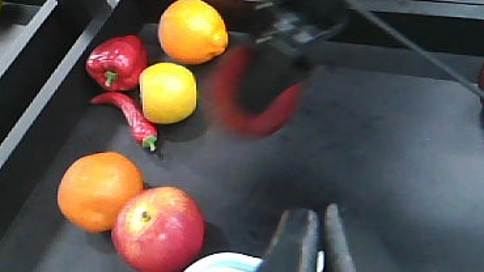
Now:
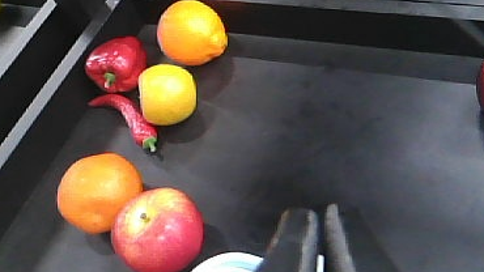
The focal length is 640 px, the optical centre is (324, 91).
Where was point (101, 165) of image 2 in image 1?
[102, 163]
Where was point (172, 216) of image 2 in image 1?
[172, 214]
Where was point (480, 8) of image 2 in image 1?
[482, 7]
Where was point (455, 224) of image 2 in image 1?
[457, 223]
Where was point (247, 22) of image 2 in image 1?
[249, 21]
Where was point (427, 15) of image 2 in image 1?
[428, 13]
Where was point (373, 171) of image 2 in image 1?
[374, 170]
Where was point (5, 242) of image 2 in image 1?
[6, 241]
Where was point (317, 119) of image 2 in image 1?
[318, 118]
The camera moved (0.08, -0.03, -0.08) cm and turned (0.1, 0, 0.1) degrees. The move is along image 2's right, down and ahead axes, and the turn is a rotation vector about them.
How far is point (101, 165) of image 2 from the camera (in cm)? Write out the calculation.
In image 1: (102, 163)
Lens distortion: small
Without the rotation = (102, 163) rotated by (-0.1, 0, -0.1) degrees = (102, 165)
Parallax in x = 102 - 101 = 1 px, too small to triangulate
Depth ≈ 76.3 cm
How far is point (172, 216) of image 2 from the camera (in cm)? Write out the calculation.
In image 1: (172, 214)
Lens distortion: small
Without the rotation = (172, 214) rotated by (-0.1, 0, -0.1) degrees = (172, 215)
Parallax in y = 215 - 216 = -1 px, too small to triangulate
Depth ≈ 70.0 cm
